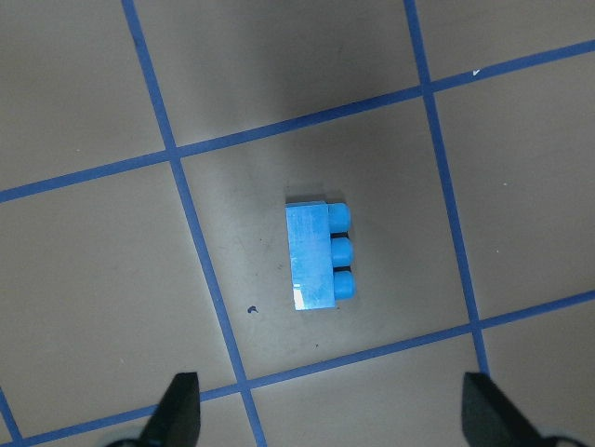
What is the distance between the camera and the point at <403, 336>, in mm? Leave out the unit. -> 429
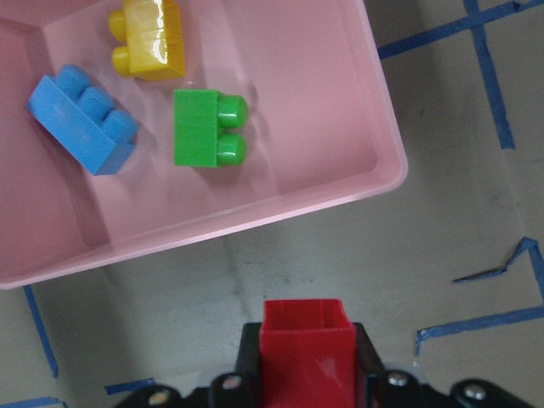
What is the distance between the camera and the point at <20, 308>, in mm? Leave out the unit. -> 431
